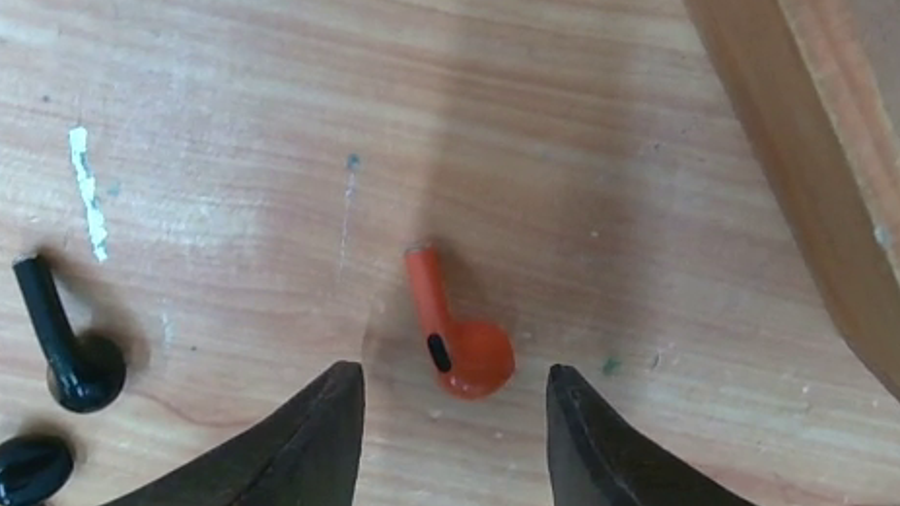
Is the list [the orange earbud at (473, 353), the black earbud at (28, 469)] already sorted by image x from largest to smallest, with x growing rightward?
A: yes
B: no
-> A
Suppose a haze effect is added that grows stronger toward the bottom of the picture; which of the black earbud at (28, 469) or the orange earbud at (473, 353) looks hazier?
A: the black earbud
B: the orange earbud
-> A
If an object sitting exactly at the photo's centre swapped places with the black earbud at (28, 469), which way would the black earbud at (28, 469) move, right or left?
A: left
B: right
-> B
